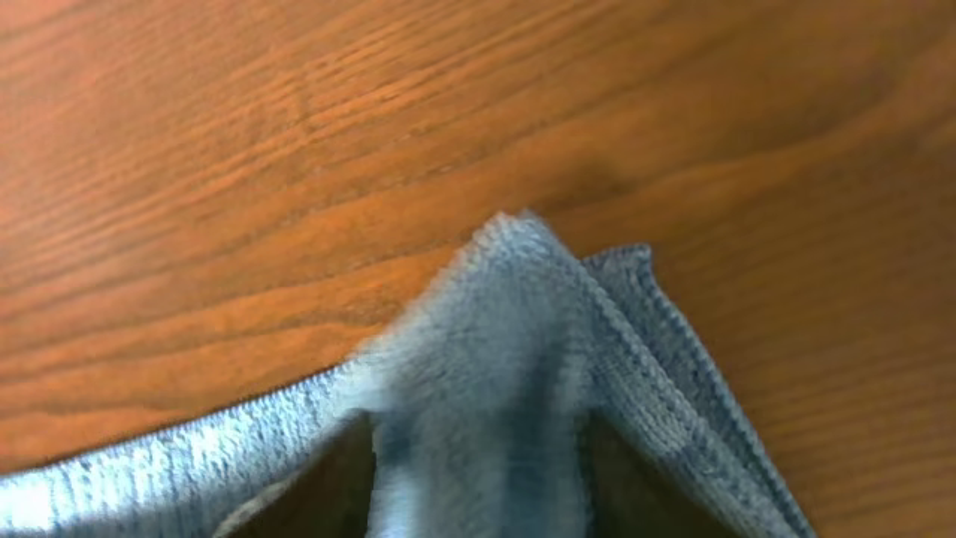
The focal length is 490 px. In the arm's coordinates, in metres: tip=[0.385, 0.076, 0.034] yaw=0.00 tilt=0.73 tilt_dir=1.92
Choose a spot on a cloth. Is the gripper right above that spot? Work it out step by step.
Cloth: pixel (542, 336)
Spot straight below the gripper: (516, 430)
Error right in the image ≈ 0.008 m
Error up in the image ≈ 0.025 m
Image right, in the arm's axes = (cos(yaw), sin(yaw)) = (cos(0.00), sin(0.00)) = (1.000, 0.000)
Image up, in the arm's axes = (-sin(yaw), cos(yaw)) = (0.000, 1.000)
Move = error right × image right + error up × image up = 0.008 × (1.000, 0.000) + 0.025 × (0.000, 1.000) = (0.008, 0.025) m
Goal = tip + move = (0.385, 0.076) + (0.008, 0.025) = (0.393, 0.101) m
Length of the move = √(0.008² + 0.025²) = 0.026 m
Lined up (within 0.02 m)? 0.026 ≥ 0.02, so no
